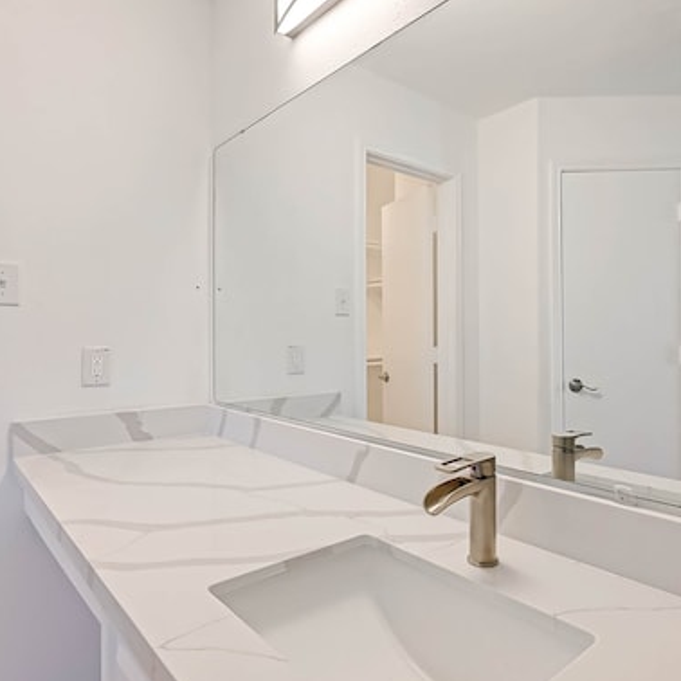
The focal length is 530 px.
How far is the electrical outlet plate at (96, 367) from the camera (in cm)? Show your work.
Edge pixels: (96, 346), (96, 387)
Actual span ≈ 11.7 cm
Span in the image = 387 - 346 = 41 px
Depth = focal length · actual span / span in the image = 530 · 11.7 / 41 = 151.2 cm
